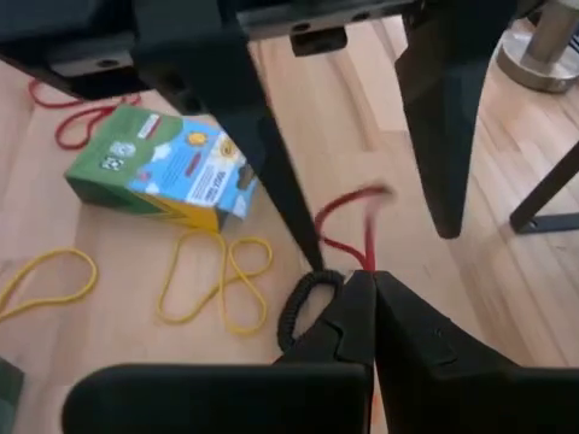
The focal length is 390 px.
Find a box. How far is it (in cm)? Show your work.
Location: (159, 168)
Endpoints: (85, 148), (255, 189)
Size in the image = sqrt((255 - 85)**2 + (189 - 148)**2) = 175 px
Physical size ~ 11.3 cm
Depth = focal length * physical size / size in the image = 390 * 11.3 / 175 = 25.2 cm
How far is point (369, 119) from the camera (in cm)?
36.3
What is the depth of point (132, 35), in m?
0.103
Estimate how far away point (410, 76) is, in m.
0.144
